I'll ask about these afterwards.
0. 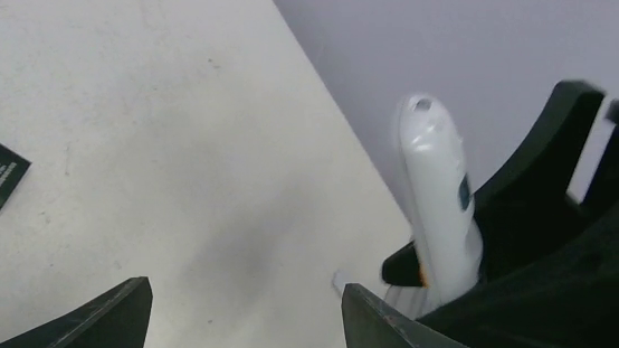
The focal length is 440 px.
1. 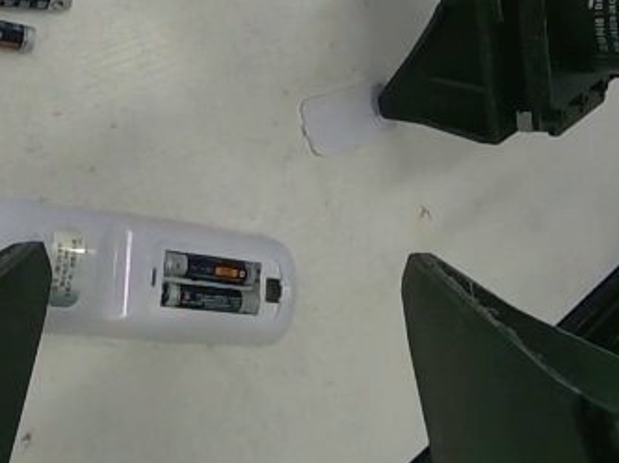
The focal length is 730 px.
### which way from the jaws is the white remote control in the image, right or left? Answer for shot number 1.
left

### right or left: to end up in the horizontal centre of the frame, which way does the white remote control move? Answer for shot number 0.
left

